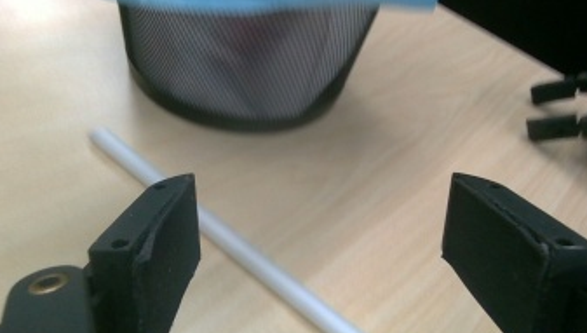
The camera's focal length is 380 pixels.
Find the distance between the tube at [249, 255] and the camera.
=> 0.210 m
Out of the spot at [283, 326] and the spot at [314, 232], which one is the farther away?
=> the spot at [314, 232]
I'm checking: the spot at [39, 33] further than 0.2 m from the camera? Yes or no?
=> yes
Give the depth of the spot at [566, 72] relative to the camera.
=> 1.098 m
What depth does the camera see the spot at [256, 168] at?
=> 0.264 m
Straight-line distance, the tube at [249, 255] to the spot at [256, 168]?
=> 0.072 m
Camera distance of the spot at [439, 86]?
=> 0.412 m
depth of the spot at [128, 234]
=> 0.070 m
